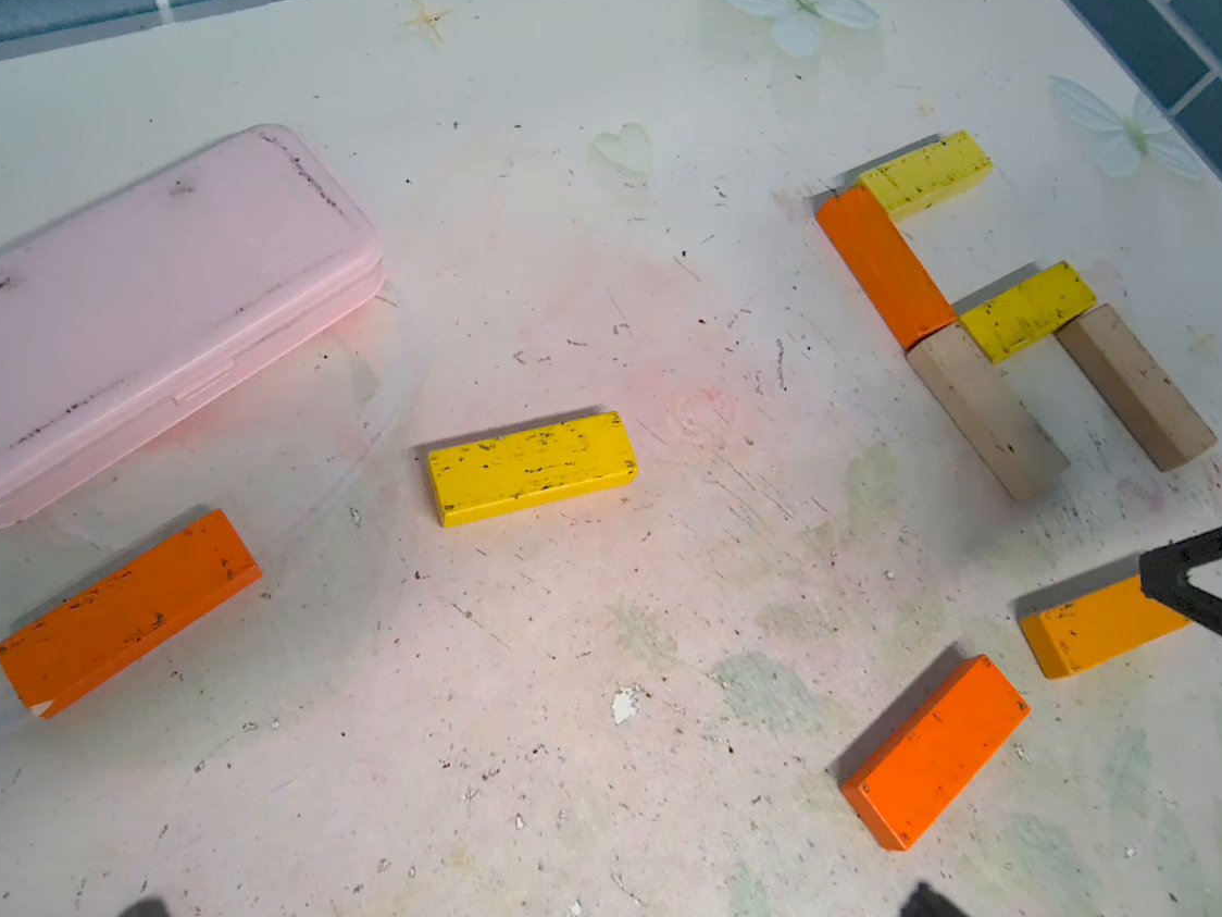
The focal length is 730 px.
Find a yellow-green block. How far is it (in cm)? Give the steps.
Location: (496, 476)
Endpoints: (434, 490), (632, 446)
Size in pixels = √((632 - 434)² + (490 - 446)²) = 203 px
True size ≈ 8.8 cm
Distance from the camera = focal length × true size / size in pixels = 730 × 8.8 / 203 = 31.6 cm
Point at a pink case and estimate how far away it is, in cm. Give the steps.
Location: (25, 372)
Endpoints: (63, 220), (183, 418)
Size in pixels = √((183 - 63)² + (418 - 220)²) = 232 px
True size ≈ 9.2 cm
Distance from the camera = focal length × true size / size in pixels = 730 × 9.2 / 232 = 28.9 cm
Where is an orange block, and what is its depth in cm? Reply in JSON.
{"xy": [901, 789], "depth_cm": 29.5}
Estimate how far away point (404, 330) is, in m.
0.34
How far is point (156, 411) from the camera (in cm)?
29.5
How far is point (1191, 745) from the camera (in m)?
0.34
